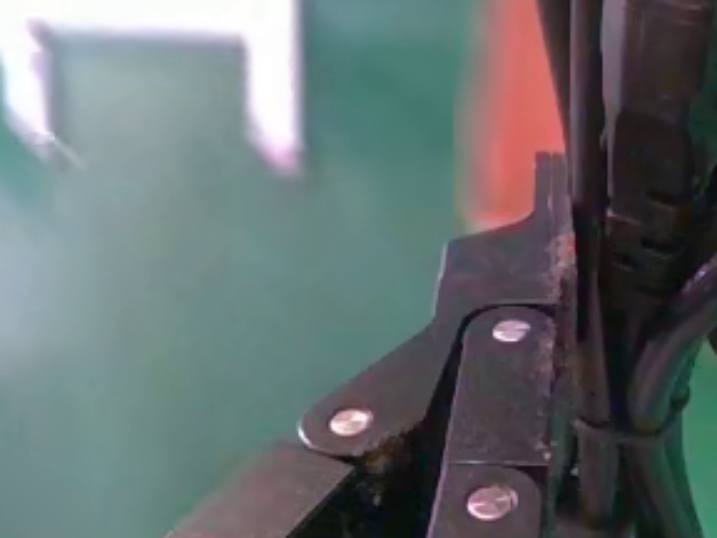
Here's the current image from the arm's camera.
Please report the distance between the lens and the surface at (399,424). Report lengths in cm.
11.1 centimeters.
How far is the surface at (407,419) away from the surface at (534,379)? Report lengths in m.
0.014 meters.
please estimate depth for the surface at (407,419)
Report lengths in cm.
11.2 centimeters.
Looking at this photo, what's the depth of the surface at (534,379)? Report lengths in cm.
11.2 centimeters.
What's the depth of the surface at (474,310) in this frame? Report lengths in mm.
127 millimeters.
